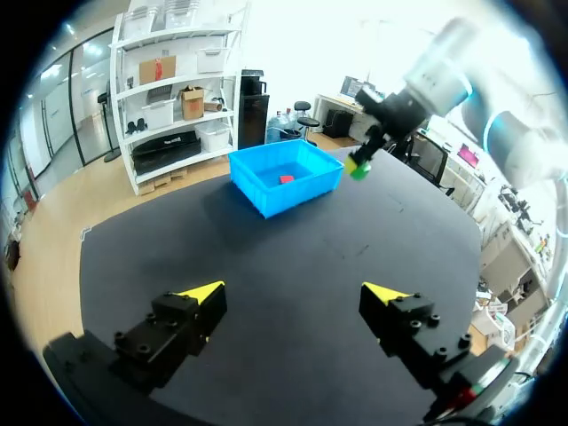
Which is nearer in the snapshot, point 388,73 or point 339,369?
point 339,369

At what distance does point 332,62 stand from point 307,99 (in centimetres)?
81.0

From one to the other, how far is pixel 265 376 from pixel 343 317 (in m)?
0.14

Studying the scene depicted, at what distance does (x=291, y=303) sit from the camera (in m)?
0.25

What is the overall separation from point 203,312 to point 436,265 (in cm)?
46.0

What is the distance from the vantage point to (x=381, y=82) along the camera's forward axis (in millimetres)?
2324

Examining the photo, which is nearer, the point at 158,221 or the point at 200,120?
the point at 158,221

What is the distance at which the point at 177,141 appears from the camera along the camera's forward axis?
1453 mm

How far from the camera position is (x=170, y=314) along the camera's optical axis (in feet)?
0.22

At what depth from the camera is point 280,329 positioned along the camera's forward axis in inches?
8.61

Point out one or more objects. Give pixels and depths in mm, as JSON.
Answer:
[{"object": "box", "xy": [275, 191], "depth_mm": 321}, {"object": "cube", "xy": [358, 169], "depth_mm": 299}]

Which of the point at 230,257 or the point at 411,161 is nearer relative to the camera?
the point at 230,257

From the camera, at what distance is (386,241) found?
36.3 centimetres

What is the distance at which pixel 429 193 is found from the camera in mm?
595

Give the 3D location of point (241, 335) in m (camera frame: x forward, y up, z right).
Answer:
(0.204, -0.155, -0.067)

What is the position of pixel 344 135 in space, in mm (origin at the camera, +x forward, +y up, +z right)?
(2925, 1413, 904)

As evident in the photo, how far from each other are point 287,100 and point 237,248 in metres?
2.46

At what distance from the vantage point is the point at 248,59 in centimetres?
148.9
